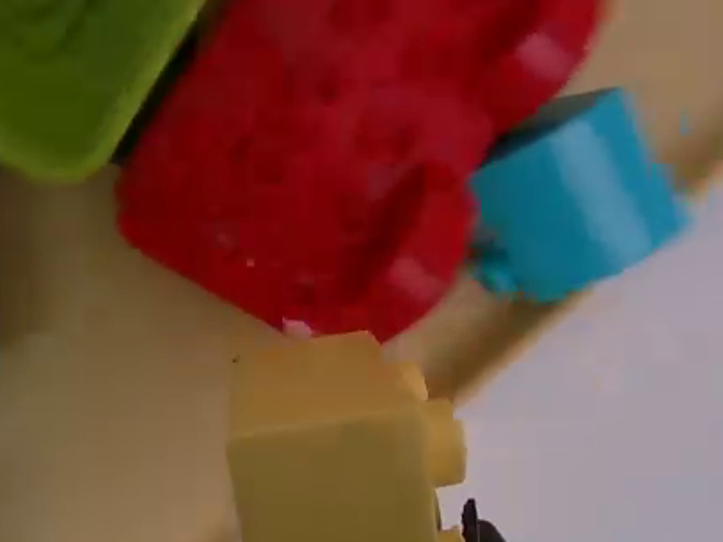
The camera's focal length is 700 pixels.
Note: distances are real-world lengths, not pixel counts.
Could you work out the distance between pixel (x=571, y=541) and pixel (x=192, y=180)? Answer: 13.8 centimetres
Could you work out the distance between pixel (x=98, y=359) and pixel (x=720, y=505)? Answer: 17.3 centimetres
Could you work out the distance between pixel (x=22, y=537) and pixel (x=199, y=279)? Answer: 6.7 centimetres
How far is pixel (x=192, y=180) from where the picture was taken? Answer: 11.0 centimetres
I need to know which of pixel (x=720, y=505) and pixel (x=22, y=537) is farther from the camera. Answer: pixel (x=720, y=505)
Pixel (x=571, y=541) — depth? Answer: 18.0 centimetres
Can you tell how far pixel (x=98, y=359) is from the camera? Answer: 13.4 centimetres
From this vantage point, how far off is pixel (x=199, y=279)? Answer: 11.8 centimetres
